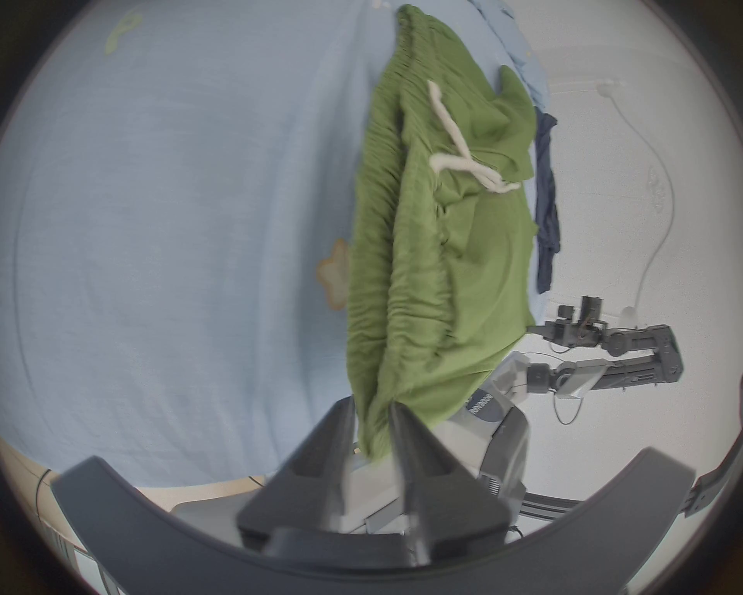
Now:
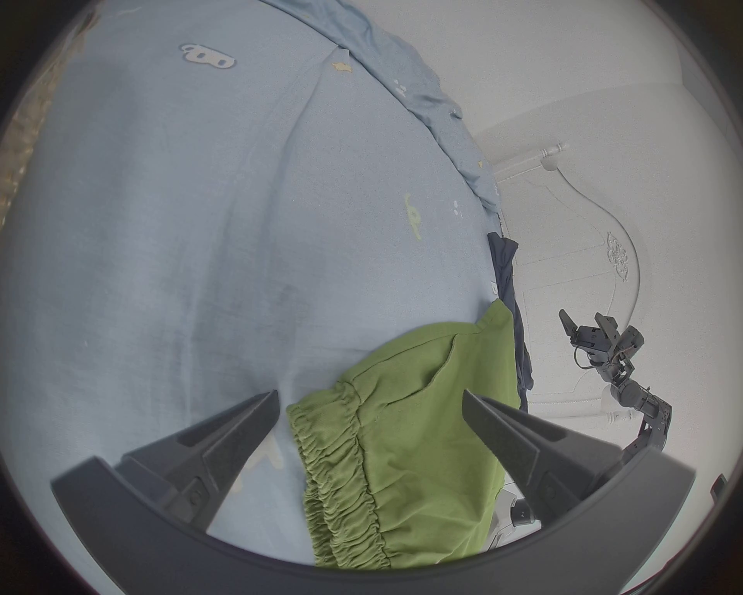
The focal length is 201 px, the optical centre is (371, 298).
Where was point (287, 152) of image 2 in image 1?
out of view
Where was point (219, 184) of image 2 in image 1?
out of view
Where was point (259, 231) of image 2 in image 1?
out of view
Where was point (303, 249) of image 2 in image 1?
out of view
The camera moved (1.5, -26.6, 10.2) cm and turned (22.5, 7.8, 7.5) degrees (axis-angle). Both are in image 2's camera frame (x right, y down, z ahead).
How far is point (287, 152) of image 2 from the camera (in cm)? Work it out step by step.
In image 1: out of view, so can't triangulate
Depth ≈ 10.1 cm
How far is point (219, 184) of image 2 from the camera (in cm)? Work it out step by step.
In image 1: out of view, so can't triangulate
Depth ≈ 7.1 cm
